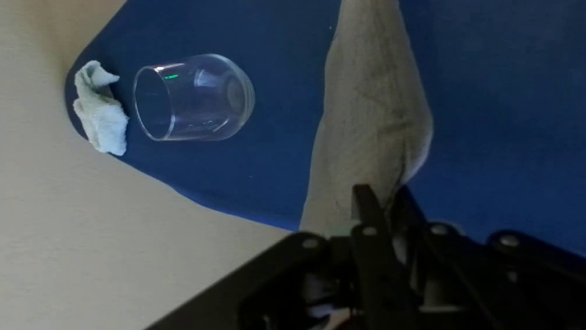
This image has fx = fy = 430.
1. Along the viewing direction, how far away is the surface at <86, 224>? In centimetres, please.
The surface at <86, 224> sits about 93.1 centimetres away.
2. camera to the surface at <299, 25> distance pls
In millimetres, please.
Its depth is about 402 millimetres.
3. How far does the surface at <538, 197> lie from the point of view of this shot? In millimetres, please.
290 millimetres from the camera.
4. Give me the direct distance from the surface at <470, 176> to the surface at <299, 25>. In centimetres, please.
Roughly 20.8 centimetres in a straight line.
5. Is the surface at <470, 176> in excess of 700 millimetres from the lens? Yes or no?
no
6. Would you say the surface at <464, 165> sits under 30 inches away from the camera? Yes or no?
yes
